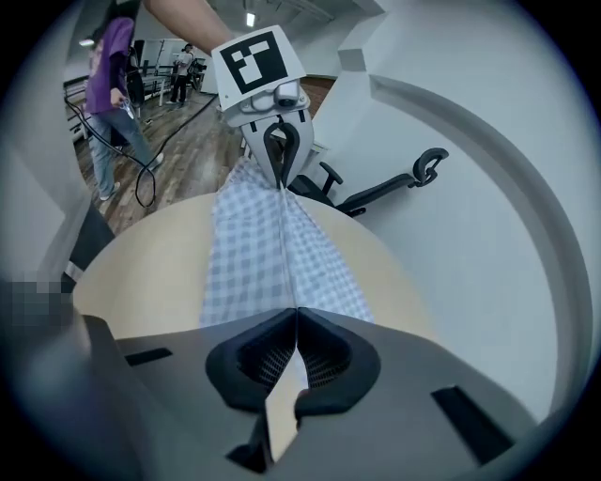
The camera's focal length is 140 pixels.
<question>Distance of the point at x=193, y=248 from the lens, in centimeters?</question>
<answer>20.1 centimeters</answer>
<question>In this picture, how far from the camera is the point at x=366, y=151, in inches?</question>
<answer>37.8 inches</answer>
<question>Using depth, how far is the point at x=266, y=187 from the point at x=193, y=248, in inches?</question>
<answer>6.0 inches</answer>
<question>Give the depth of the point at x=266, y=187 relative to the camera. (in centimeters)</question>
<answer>21.3 centimeters</answer>
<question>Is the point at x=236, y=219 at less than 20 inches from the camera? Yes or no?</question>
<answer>yes</answer>
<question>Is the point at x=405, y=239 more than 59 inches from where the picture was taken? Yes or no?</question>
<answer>no</answer>
